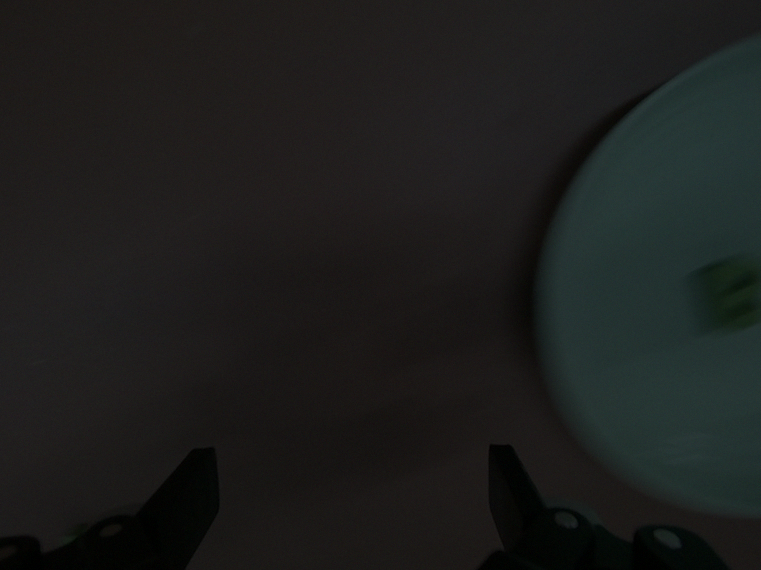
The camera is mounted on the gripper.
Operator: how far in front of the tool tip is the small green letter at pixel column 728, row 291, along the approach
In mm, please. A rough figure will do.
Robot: 38 mm
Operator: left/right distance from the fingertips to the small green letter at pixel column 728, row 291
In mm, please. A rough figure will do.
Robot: right: 160 mm
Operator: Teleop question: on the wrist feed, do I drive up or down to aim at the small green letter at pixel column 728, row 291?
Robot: up
